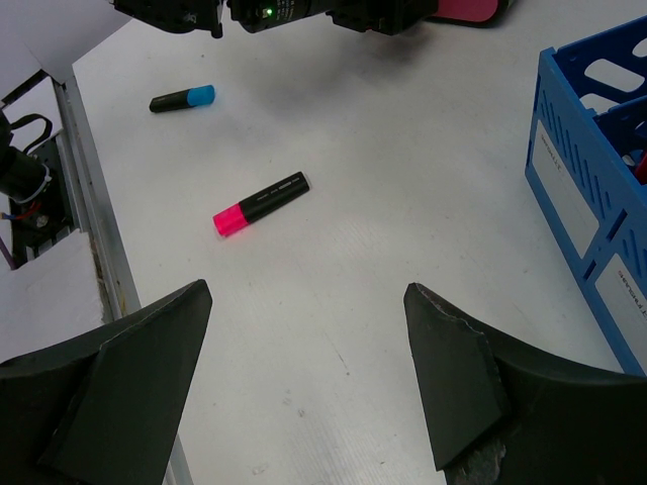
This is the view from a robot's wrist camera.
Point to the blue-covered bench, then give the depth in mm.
I don't see any blue-covered bench in this image.

